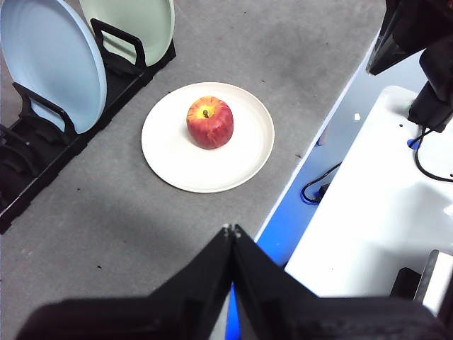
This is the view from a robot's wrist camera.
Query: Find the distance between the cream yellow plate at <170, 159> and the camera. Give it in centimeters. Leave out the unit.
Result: 49.2
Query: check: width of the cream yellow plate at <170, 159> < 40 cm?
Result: yes
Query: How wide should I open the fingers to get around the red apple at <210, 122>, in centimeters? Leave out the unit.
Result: 6.9
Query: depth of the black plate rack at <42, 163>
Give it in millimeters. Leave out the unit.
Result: 465
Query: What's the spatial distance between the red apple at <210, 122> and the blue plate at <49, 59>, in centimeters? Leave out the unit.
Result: 25.6
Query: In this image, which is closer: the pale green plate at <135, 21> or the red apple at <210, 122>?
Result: red apple
